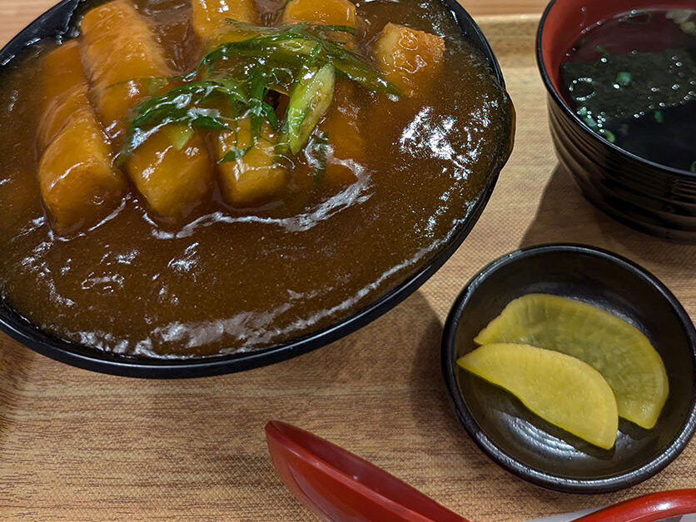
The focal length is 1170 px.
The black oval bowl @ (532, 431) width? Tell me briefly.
Maybe 9.7 cm.
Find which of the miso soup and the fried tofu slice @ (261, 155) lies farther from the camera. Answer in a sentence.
The more distant is the miso soup.
